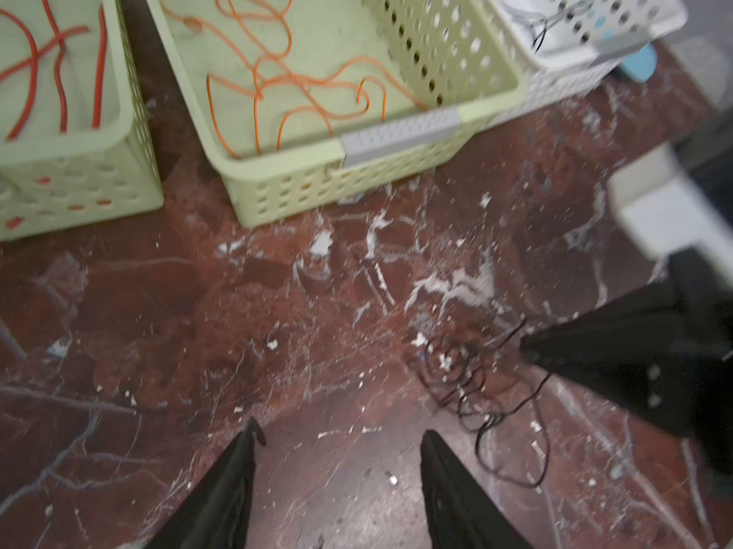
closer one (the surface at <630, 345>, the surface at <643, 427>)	The surface at <630, 345>.
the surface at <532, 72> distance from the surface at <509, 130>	9.2 cm.
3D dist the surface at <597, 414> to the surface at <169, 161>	37.8 cm.
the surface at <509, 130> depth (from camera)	32.5 cm.
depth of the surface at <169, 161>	21.3 cm.
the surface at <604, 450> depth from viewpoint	25.8 cm.
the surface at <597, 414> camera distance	26.5 cm.
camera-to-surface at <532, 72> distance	23.6 cm.
